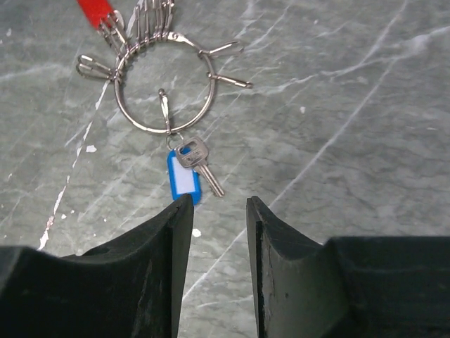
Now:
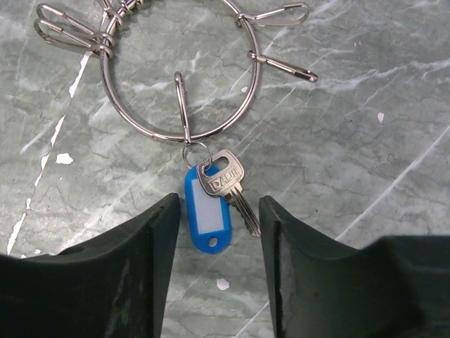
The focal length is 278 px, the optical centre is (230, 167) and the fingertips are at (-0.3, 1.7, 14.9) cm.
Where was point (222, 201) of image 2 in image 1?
[193, 172]
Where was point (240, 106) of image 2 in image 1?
[202, 108]
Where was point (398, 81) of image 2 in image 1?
[313, 84]
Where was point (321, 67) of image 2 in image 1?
[258, 79]
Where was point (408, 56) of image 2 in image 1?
[318, 68]
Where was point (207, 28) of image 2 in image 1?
[181, 61]
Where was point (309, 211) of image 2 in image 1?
[256, 178]
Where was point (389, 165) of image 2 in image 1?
[312, 143]
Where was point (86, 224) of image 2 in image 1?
[104, 191]
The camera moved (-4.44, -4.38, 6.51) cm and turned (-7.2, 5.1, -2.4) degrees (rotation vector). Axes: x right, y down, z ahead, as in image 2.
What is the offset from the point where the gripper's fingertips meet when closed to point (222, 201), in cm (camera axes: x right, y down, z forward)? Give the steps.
Match in image 1: (193, 172)
Lens distortion: small
Without the rotation = (193, 172) rotated by (7.2, -5.1, 2.4) degrees = (168, 135)
Shift in y = 135 - 201 = -66 px
Pixels from centre = 135 - 167 = -32 px
Depth = (focal length * move down - pixels from centre * move ahead) / shift = (278 * (-4.38) - (-32) * 6.51) / (-66) = (-1217.64 - (-208.32)) / (-66) = -1009.32 / (-66) = 15.3 cm
Right of the camera = (x - centre x) * depth / focal length = (222 - 230) * 15.3 / 278 = -0.4 cm
Down from the camera = (y - centre y) * depth / focal length = (201 - 167) * 15.3 / 278 = 1.9 cm
Offset = (right, down, depth) - fingertips = (-0.4, 1.9, 15.3) - (-0.3, 1.7, 14.9) = (-0.1, 0.2, 0.4) cm
Between the fingers? yes
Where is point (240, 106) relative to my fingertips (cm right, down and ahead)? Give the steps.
Match in image 1: (202, 108)
Lens distortion: small
Without the rotation = (202, 108) rotated by (7.2, -5.1, 2.4) degrees = (179, 68)
Shift in x = 179 - 240 = -61 px
Pixels from centre = 179 - 230 = -51 px
Depth = (focal length * move right - pixels from centre * move ahead) / shift = (278 * (-4.44) - (-51) * 6.51) / (-61) = (-1234.32 - (-332.01)) / (-61) = -902.31 / (-61) = 14.8 cm
Right of the camera = (x - centre x) * depth / focal length = (240 - 230) * 14.8 / 278 = 0.5 cm
Down from the camera = (y - centre y) * depth / focal length = (106 - 167) * 14.8 / 278 = -3.2 cm
Offset = (right, down, depth) - fingertips = (0.5, -3.2, 14.8) - (-0.3, 1.7, 14.9) = (0.8, -4.9, -0.1) cm
Between the fingers? no
